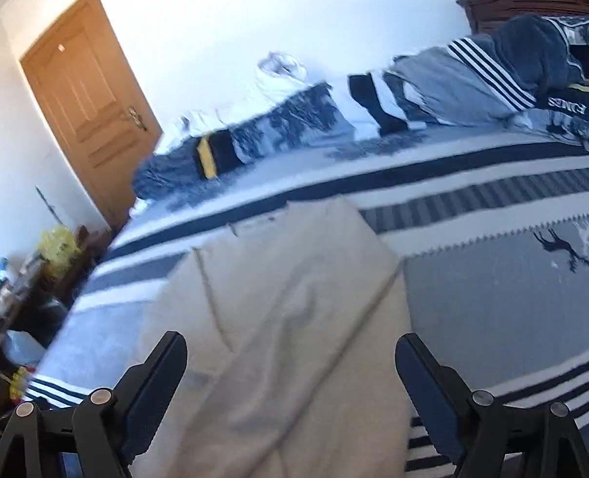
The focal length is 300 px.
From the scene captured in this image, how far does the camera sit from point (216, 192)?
0.974 meters

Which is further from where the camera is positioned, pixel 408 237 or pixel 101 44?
pixel 101 44

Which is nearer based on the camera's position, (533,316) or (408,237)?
(533,316)

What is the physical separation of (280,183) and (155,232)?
44.8 centimetres

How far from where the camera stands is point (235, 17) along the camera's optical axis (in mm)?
1520

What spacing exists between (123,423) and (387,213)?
55.4cm

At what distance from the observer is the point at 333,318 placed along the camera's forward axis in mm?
377

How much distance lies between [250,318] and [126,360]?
27.0 cm

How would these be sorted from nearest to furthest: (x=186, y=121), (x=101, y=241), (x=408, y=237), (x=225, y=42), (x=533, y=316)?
(x=533, y=316)
(x=408, y=237)
(x=186, y=121)
(x=225, y=42)
(x=101, y=241)

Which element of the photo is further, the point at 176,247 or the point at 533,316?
the point at 176,247

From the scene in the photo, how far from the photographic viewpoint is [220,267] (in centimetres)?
59.3

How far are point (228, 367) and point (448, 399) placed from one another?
350 millimetres

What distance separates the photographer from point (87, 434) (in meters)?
0.049

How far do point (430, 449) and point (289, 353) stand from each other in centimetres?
20.6

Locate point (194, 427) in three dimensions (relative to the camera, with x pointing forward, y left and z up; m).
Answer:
(0.305, 0.125, -0.234)

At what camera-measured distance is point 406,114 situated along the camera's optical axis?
0.840m

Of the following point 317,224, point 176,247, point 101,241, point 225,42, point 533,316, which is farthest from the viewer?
point 101,241

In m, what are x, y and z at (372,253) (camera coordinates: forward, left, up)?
(0.478, -0.127, -0.023)

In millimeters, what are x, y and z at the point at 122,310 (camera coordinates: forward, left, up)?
(609, 408, -166)

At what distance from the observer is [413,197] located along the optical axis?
0.566 meters

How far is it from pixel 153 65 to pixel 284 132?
143.6 cm

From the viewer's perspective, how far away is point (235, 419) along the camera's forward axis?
290mm

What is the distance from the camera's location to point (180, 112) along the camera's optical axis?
190.6 cm
